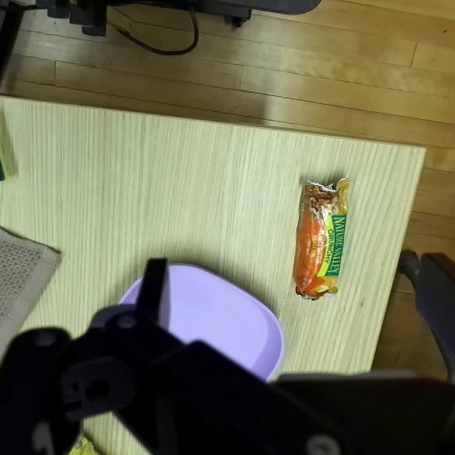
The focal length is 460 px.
[INFO] width of the orange Nature Valley bar seen at x=320, y=242 in scene: 4.8 cm
[INFO] real length of the orange Nature Valley bar seen at x=320, y=242: 12.2 cm
